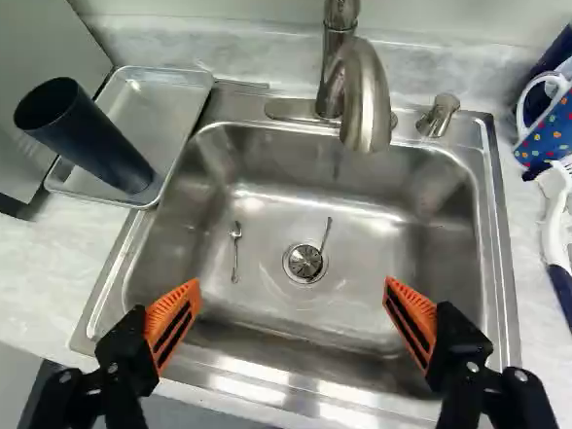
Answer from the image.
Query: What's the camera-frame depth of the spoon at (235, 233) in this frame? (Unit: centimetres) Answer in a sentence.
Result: In this image, the depth of the spoon at (235, 233) is roughly 59.4 cm.
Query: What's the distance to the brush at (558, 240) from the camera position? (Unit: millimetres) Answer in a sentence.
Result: The distance between the lens and the brush at (558, 240) is 321 mm.
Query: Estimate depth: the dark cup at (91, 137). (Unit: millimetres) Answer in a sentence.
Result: Relative to the camera, the dark cup at (91, 137) sits at a depth of 311 mm.
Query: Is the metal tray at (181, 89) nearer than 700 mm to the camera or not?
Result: yes
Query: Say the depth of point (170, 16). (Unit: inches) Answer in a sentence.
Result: Point (170, 16) sits 18.7 in from the camera.
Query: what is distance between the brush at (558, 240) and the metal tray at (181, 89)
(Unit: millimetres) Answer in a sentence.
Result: As the crow flies, the brush at (558, 240) to the metal tray at (181, 89) is 731 mm.
